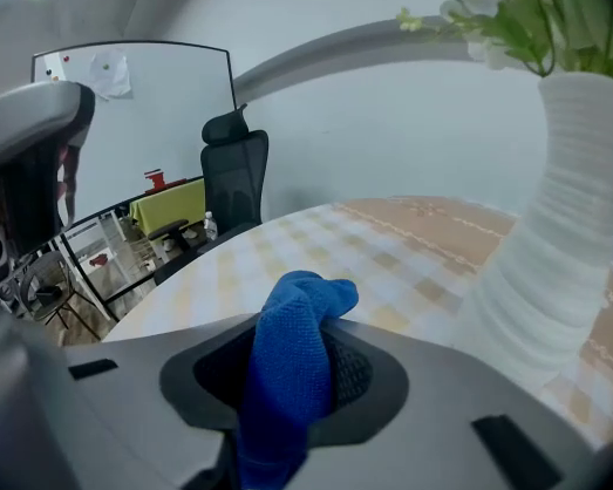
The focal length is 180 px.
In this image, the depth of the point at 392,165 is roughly 86.7 cm.
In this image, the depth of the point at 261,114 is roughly 109.5 cm.
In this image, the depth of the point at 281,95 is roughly 94.7 cm.
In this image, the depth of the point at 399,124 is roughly 73.8 cm.
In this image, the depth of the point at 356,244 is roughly 28.4 cm.
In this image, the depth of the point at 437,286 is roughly 18.4 cm.
